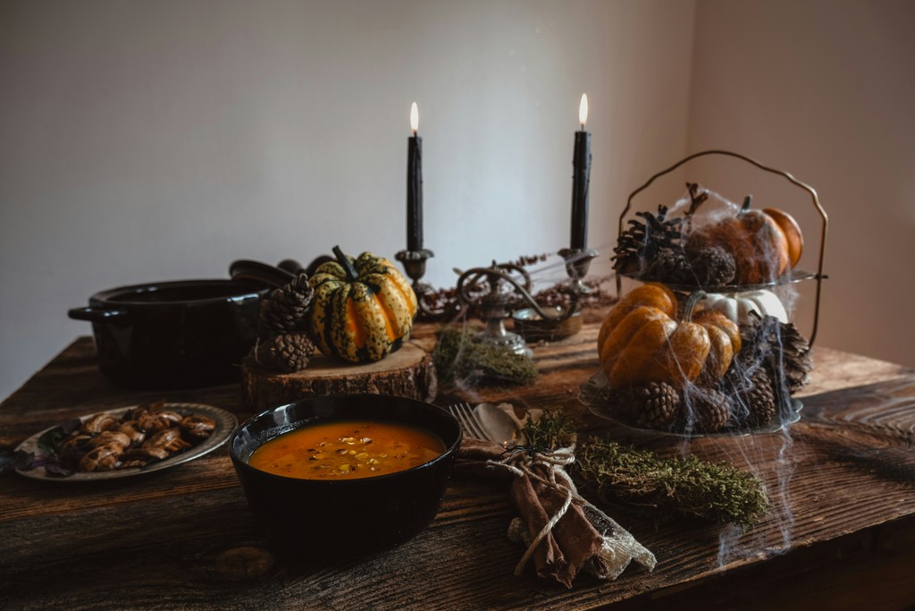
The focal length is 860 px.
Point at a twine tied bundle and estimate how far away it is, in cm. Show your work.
Pixel: (558, 517)
Opposite edges: (465, 440), (616, 575)
Apparent size = √((616 − 465)² + (575 − 440)²) = 203 px
Actual size ≈ 14.3 cm
Depth = focal length × actual size ÷ apparent size = 860 × 14.3 ÷ 203 = 60.6 cm
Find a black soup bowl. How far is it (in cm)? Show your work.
Pixel: (344, 499)
Opposite edges: (245, 494), (452, 466)
Apparent size = √((452 − 245)² + (494 − 466)²) = 209 px
Actual size ≈ 13.8 cm
Depth = focal length × actual size ÷ apparent size = 860 × 13.8 ÷ 209 = 56.8 cm
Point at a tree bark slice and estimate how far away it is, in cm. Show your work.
Pixel: (342, 379)
Opposite edges: (241, 388), (433, 372)
Apparent size = √((433 − 241)² + (388 − 372)²) = 193 px
Actual size ≈ 19.0 cm
Depth = focal length × actual size ÷ apparent size = 860 × 19.0 ÷ 193 = 84.7 cm
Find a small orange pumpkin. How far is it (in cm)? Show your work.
Pixel: (663, 341)
Opposite edges: (598, 337), (738, 344)
Apparent size = √((738 − 598)² + (344 − 337)²) = 140 px
Actual size ≈ 13.1 cm
Depth = focal length × actual size ÷ apparent size = 860 × 13.1 ÷ 140 = 80.5 cm
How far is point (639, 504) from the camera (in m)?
0.643
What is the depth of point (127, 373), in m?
0.896
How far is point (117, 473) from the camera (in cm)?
67.8
